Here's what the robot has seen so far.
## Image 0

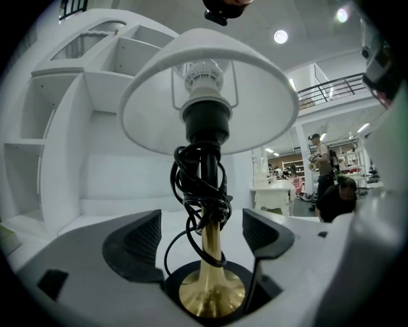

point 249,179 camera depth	45.6 inches
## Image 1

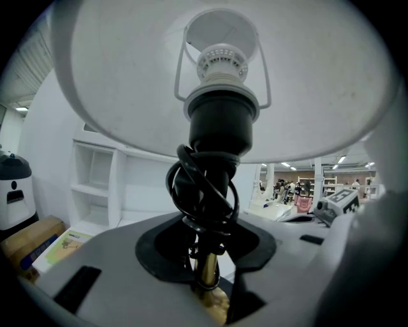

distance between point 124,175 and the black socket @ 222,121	31.6 inches
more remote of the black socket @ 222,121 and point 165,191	point 165,191
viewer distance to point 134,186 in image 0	15.4 inches
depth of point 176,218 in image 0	14.8 inches
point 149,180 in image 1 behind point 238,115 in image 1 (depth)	24.3 inches
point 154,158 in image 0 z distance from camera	18.7 inches
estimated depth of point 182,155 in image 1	3.1 inches
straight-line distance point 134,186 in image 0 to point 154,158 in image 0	7.0 inches
